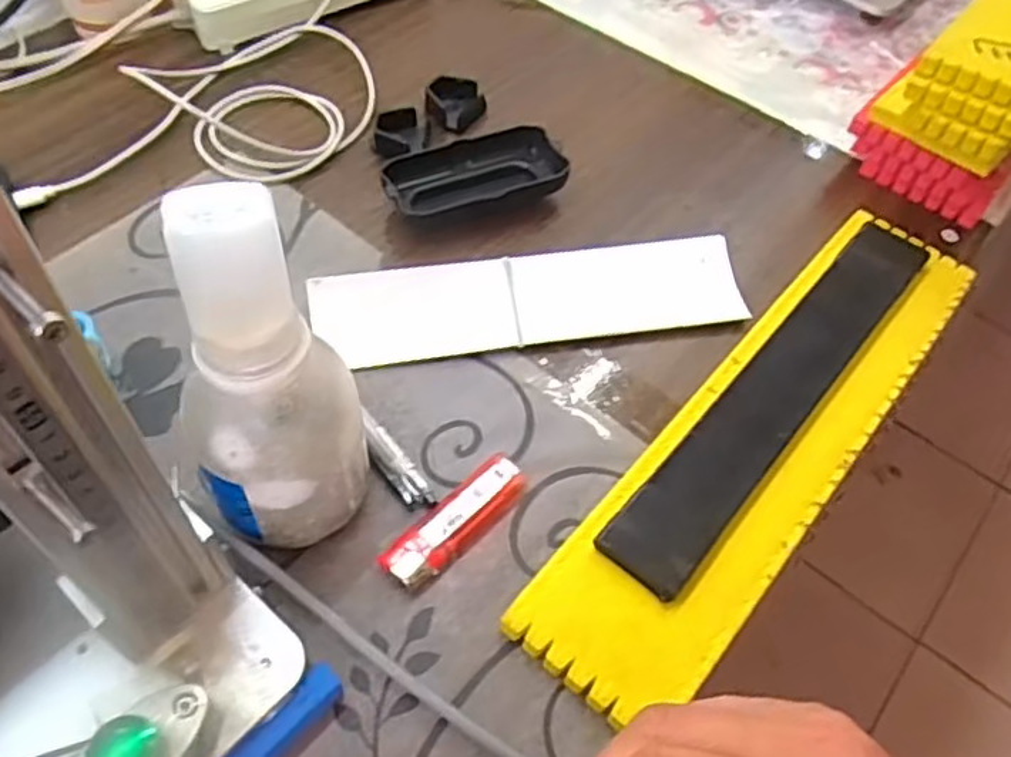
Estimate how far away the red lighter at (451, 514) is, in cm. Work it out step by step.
Endpoints: (392, 578), (519, 468)
Actual span: about 7.9 cm
Apparent span = sqrt((519 - 392)^2 + (578 - 468)^2) = 168 px
Focal length: about 810 px
Distance from the camera = focal length * actual span / apparent span = 810 * 7.9 / 168 = 38.1 cm
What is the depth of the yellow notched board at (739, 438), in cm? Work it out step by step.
Endpoints: (930, 244), (569, 687)
Actual span: about 29.3 cm
Apparent span = sqrt((930 - 569)^2 + (687 - 244)^2) = 571 px
Distance from the camera = focal length * actual span / apparent span = 810 * 29.3 / 571 = 41.6 cm
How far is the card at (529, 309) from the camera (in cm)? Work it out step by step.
Endpoints: (310, 327), (736, 280)
Actual span: about 24.1 cm
Apparent span = sqrt((736 - 310)^2 + (327 - 280)^2) = 429 px
Distance from the camera = focal length * actual span / apparent span = 810 * 24.1 / 429 = 45.5 cm
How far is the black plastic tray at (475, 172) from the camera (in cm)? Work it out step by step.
Endpoints: (385, 195), (563, 155)
Actual span: about 11.4 cm
Apparent span = sqrt((563 - 385)^2 + (195 - 155)^2) = 182 px
Distance from the camera = focal length * actual span / apparent span = 810 * 11.4 / 182 = 50.7 cm
